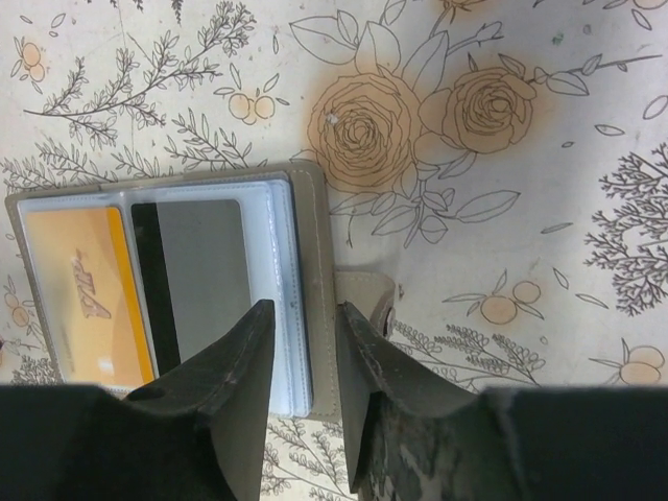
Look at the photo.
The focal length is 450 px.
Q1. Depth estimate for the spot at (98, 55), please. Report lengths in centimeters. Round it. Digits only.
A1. 18

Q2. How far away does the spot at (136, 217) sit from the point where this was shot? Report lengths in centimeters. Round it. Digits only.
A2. 18

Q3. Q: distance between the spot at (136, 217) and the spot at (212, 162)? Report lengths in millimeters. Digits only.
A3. 40

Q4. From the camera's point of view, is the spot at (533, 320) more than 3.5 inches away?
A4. Yes

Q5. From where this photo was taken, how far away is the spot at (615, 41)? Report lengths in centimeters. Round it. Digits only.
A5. 13

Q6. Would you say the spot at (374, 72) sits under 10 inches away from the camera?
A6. Yes

